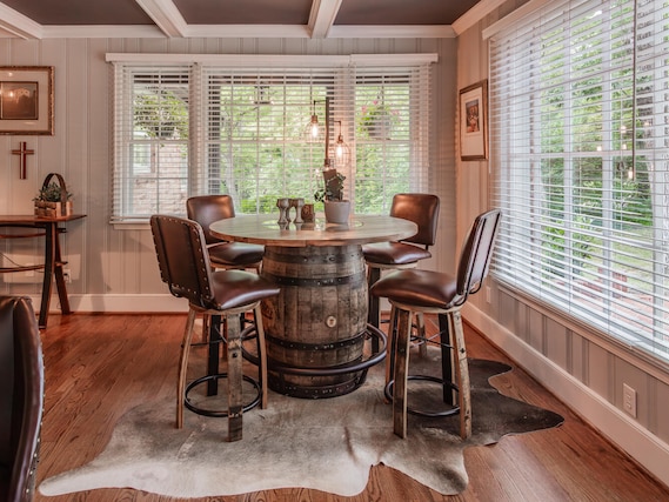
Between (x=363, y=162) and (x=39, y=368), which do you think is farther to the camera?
(x=363, y=162)

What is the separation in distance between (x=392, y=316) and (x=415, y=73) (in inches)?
98.3

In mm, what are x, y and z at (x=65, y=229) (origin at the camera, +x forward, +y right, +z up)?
(4160, -2223, 175)

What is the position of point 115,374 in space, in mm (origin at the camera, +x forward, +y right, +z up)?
(2941, -1273, -718)

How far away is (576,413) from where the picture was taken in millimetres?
2518

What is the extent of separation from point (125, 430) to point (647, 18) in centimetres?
279

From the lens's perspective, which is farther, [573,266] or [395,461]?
[573,266]

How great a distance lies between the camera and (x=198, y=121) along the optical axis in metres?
4.21

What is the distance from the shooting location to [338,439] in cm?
221

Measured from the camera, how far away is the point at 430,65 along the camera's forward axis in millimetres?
4255

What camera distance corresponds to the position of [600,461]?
82.4 inches

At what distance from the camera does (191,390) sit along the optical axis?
108 inches

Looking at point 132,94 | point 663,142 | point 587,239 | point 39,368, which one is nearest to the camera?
point 39,368

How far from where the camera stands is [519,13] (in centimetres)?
312

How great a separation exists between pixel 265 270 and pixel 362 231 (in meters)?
0.54

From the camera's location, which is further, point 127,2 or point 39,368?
point 127,2

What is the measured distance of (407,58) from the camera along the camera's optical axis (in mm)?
4199

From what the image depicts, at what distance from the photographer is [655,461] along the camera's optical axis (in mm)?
1997

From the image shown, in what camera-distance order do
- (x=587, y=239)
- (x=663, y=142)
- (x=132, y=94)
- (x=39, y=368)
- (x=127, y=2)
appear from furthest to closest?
1. (x=132, y=94)
2. (x=127, y=2)
3. (x=587, y=239)
4. (x=663, y=142)
5. (x=39, y=368)

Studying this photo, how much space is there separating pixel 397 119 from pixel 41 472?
3485 mm

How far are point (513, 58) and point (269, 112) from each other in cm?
194

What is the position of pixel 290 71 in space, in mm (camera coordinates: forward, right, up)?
(4237, -362, 1493)

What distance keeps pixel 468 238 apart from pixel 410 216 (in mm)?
1373
